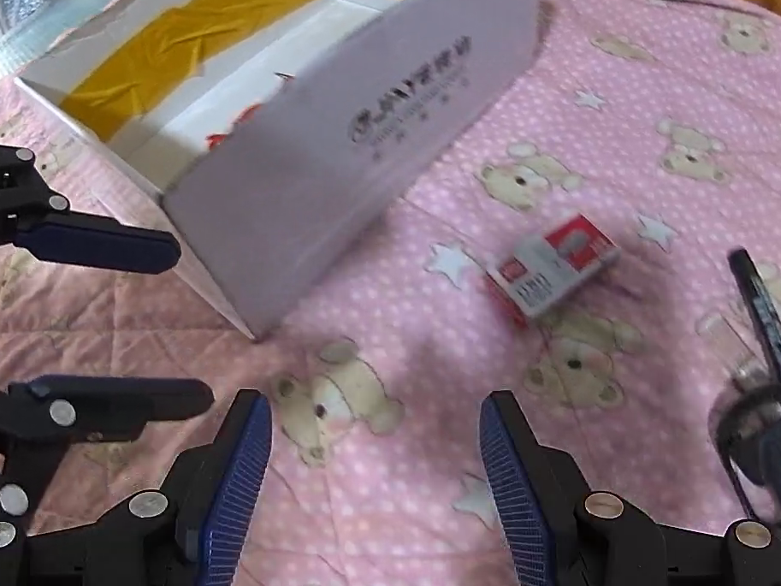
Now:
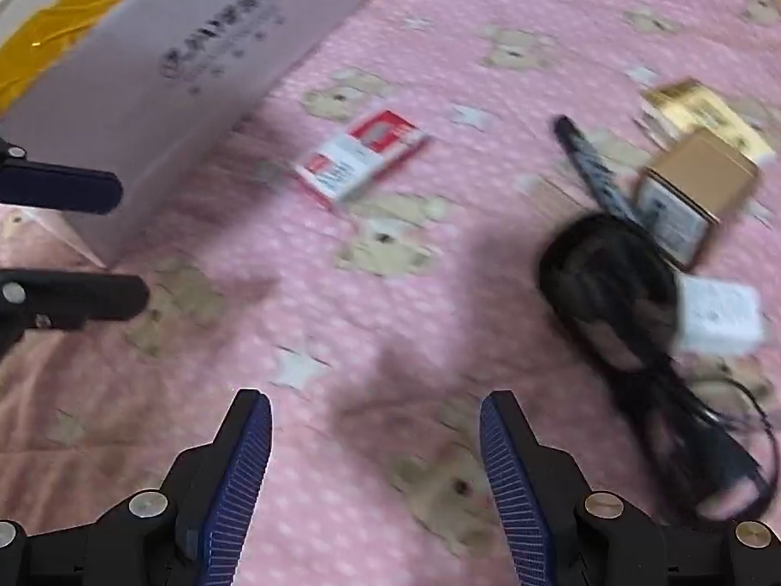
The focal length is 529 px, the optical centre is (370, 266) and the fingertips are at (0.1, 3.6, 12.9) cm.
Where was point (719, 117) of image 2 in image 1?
out of view
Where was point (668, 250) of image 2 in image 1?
out of view
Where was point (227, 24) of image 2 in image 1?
[419, 84]
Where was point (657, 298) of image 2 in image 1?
out of view
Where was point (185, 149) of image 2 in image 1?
[355, 218]
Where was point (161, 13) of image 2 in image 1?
[359, 67]
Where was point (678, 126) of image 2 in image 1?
out of view
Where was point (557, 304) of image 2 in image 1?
[729, 462]
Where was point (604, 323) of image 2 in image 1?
[768, 488]
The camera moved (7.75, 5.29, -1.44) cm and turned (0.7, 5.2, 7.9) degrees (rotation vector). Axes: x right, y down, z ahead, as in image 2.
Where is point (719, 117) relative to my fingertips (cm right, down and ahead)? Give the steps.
Match in image 1: out of view, so can't triangulate
Depth: about 25.1 cm
Right of the camera: about 20.4 cm
Down from the camera: about -8.7 cm
Offset = (right, down, depth) - fingertips = (20.4, -8.7, 25.1) - (0.1, 3.6, 12.9) = (20.3, -12.3, 12.2) cm
If I closed now, would that point be between the fingertips? no
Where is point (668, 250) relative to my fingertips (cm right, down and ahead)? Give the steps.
Match in image 1: out of view, so can't triangulate
Depth: about 22.9 cm
Right of the camera: about 14.6 cm
Down from the camera: about -0.8 cm
Offset = (right, down, depth) - fingertips = (14.6, -0.8, 22.9) - (0.1, 3.6, 12.9) = (14.5, -4.4, 10.0) cm
If I closed now, would that point be between the fingertips? no
